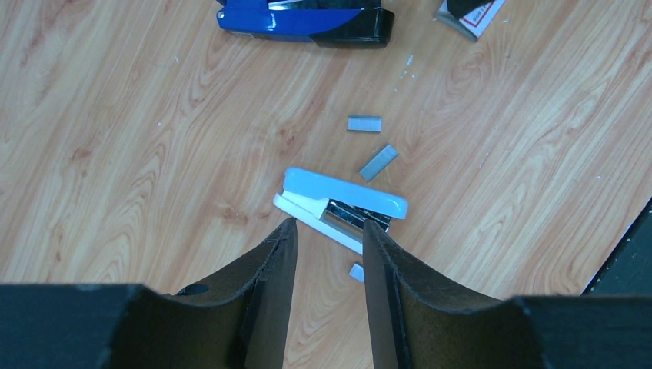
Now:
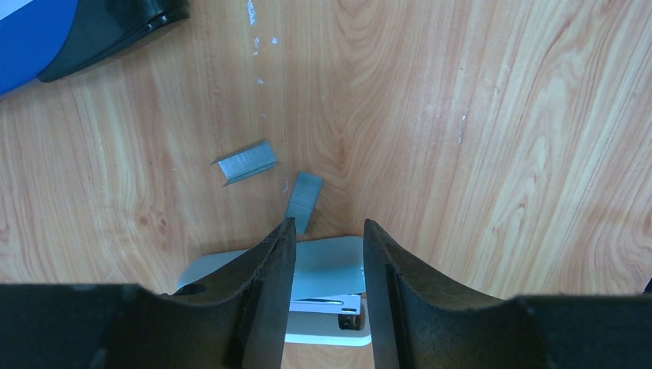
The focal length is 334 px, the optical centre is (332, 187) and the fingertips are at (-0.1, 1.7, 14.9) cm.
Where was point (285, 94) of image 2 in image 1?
[404, 101]
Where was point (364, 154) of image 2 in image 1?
[427, 150]
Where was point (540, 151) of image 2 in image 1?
[520, 192]
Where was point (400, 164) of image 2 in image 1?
[443, 164]
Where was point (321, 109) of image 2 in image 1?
[417, 116]
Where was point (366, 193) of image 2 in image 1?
[417, 173]
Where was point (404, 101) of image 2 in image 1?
[460, 132]
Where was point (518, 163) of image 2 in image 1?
[507, 193]
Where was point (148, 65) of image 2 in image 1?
[347, 58]
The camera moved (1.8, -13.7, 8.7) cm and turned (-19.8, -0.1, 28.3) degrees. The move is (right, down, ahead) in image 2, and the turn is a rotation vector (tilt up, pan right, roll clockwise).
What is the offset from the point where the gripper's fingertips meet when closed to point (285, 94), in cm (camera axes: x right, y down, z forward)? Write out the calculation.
Same point in image 1: (404, 101)
Lens distortion: small
Without the rotation = (404, 101) rotated by (19.8, 0.1, -28.3) degrees = (328, -66)
Disparity in y = -66 - 94 = -160 px
Pixels from centre = -66 - 187 = -253 px
Depth = (focal length * move down - pixels from centre * move ahead) / disparity = (334 * (-13.7) - (-253) * 8.7) / (-160) = (-4575.8 - (-2201.1)) / (-160) = -2374.7 / (-160) = 14.8 cm
Right of the camera = (x - centre x) * depth / focal length = (285 - 332) * 14.8 / 334 = -2.1 cm
Down from the camera = (y - centre y) * depth / focal length = (94 - 187) * 14.8 / 334 = -4.1 cm
From the fingertips = (right, down, depth) - fingertips = (-2.1, -4.1, 14.8) - (-0.1, 1.7, 14.9) = (-2.0, -5.8, -0.1) cm
Between the fingers? no
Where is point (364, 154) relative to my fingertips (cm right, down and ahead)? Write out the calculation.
Same point in image 1: (427, 150)
Lens distortion: small
Without the rotation = (427, 150) rotated by (19.8, 0.1, -28.3) degrees = (377, -21)
Disparity in y = -21 - 154 = -175 px
Pixels from centre = -21 - 187 = -208 px
Depth = (focal length * move down - pixels from centre * move ahead) / disparity = (334 * (-13.7) - (-208) * 8.7) / (-175) = (-4575.8 - (-1809.6)) / (-175) = -2766.2 / (-175) = 15.8 cm
Right of the camera = (x - centre x) * depth / focal length = (364 - 332) * 15.8 / 334 = 1.5 cm
Down from the camera = (y - centre y) * depth / focal length = (154 - 187) * 15.8 / 334 = -1.6 cm
From the fingertips = (right, down, depth) - fingertips = (1.5, -1.6, 15.8) - (-0.1, 1.7, 14.9) = (1.6, -3.3, 0.9) cm
Between the fingers? no
